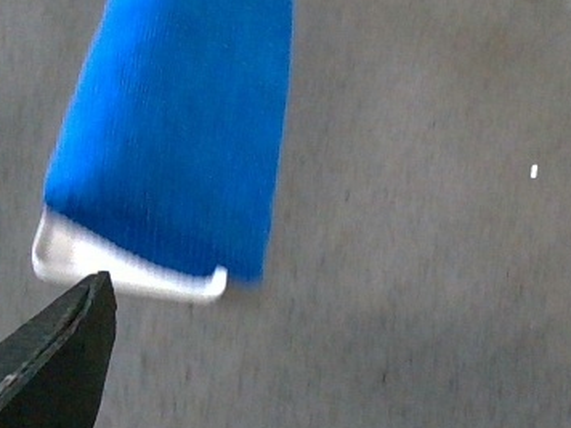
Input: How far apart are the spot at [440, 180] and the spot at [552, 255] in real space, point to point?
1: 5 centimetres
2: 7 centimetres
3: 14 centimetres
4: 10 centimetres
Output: 4: 10 centimetres
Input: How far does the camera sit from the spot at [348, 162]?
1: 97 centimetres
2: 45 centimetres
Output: 2: 45 centimetres
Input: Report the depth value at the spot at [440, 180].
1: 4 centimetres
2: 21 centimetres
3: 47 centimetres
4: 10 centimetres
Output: 3: 47 centimetres
